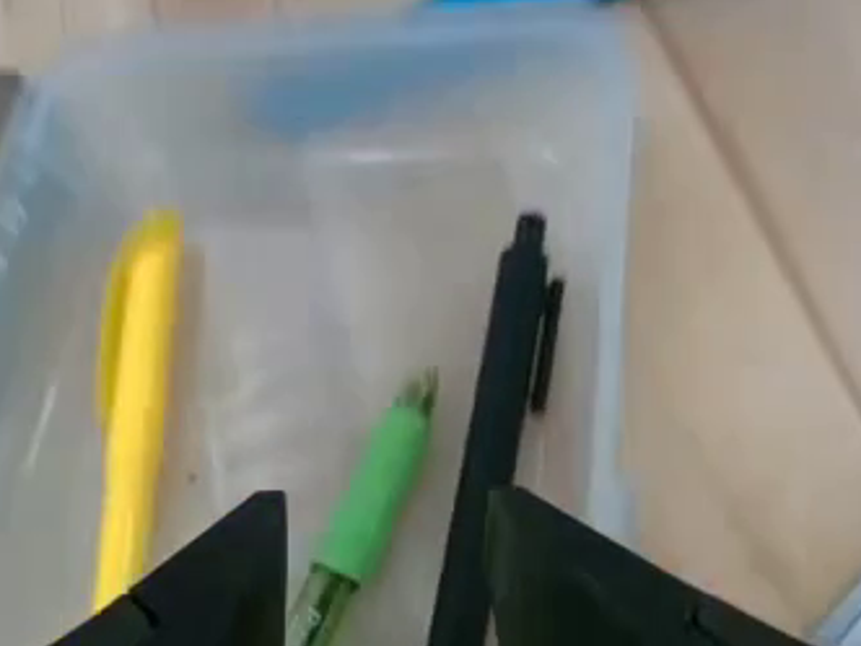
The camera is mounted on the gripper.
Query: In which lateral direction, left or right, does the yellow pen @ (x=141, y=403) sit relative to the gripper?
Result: Left
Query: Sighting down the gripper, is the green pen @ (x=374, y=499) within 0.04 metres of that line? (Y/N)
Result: Y
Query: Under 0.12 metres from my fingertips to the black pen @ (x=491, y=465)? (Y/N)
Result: Y
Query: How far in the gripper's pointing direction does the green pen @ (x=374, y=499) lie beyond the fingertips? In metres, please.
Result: Roughly 0.046 metres
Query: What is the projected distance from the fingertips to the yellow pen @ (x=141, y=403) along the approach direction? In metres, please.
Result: Roughly 0.072 metres
